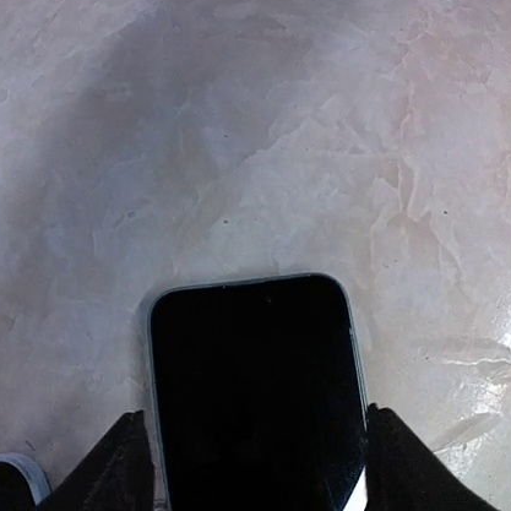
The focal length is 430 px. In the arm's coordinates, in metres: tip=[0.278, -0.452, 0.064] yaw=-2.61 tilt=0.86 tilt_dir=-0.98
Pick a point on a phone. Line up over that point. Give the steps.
Phone: at (260, 400)
Where the gripper would land: (266, 419)
Gap right in the image: about -0.003 m
Gap up in the image: about 0.007 m
Image right, in the arm's axes = (cos(yaw), sin(yaw)) = (cos(-2.61), sin(-2.61)) = (-0.862, -0.507)
Image up, in the arm's axes = (-sin(yaw), cos(yaw)) = (0.507, -0.862)
Move = gap right * image right + gap up * image up = -0.003 * (-0.862, -0.507) + 0.007 * (0.507, -0.862) = (0.006, -0.005) m
Goal = tip + move = (0.278, -0.452) + (0.006, -0.005) = (0.284, -0.457) m
Distance to move = sqrt(0.006^2 + (-0.005)^2) = 0.008 m
Lined up before moving (within 0.02 m)? 0.008 < 0.02, so yes
